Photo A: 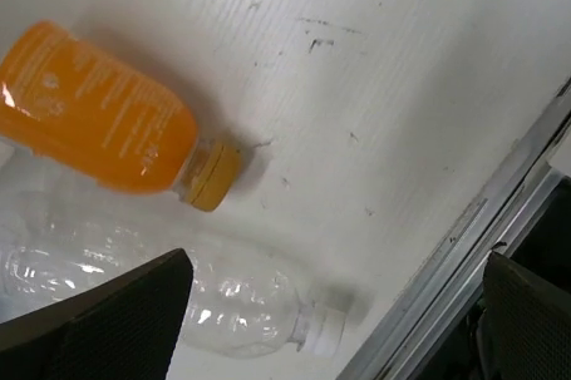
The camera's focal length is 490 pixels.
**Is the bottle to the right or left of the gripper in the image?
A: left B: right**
A

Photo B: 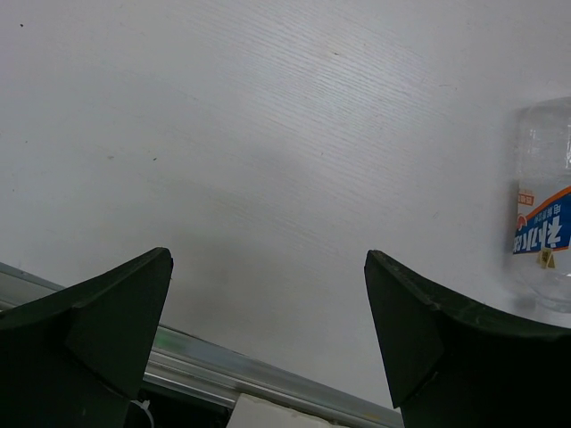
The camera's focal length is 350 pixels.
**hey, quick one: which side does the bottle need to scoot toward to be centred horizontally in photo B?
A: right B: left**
B

